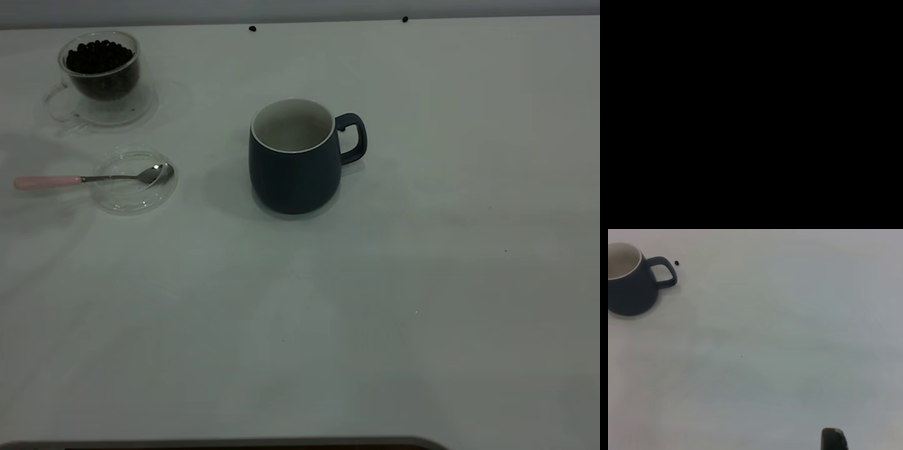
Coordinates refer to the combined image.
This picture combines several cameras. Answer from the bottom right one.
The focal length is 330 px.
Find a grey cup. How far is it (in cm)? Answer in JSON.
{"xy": [627, 279], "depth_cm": 48.5}
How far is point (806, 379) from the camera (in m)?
0.513
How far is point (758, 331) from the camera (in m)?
0.550
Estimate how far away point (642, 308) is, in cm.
54.7
